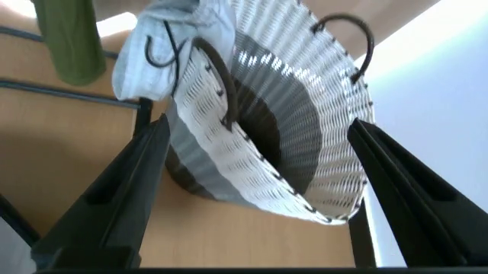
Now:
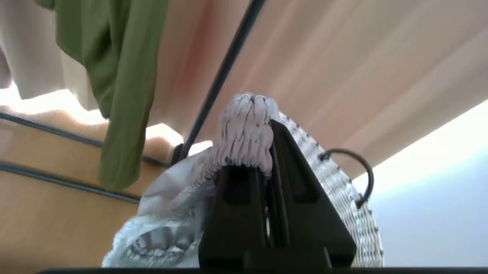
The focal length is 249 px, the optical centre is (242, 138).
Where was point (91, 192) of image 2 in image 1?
[61, 96]
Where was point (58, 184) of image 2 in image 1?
[18, 90]
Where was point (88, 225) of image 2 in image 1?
[67, 130]
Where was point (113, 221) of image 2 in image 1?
[94, 123]
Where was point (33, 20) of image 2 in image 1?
out of view
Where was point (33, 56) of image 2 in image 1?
out of view
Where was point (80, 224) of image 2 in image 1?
[58, 130]
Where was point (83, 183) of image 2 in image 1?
[48, 86]
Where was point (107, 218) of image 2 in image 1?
[86, 122]
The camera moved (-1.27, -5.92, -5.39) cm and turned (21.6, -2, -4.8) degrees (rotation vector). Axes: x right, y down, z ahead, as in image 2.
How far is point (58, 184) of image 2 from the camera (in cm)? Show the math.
Match in image 1: (18, 90)
Lens distortion: too large to triangulate
Depth ≈ 67.4 cm
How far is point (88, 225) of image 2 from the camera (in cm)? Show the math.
Match in image 1: (67, 130)
Lens distortion: small
Corrected for the turn = (67, 130) rotated by (-21.6, 2, 4.8) degrees = (69, 211)
Shift in x = 69 - 88 = -19 px
Pixels from centre = 69 - 242 = -173 px
Depth = (focal length × move right - pixels from centre × move ahead) / shift = (249 × (-1.27) - (-173) × (-5.39)) / (-19) = (-316.23 - 932.47) / (-19) = -1248.7 / (-19) = 65.7 cm
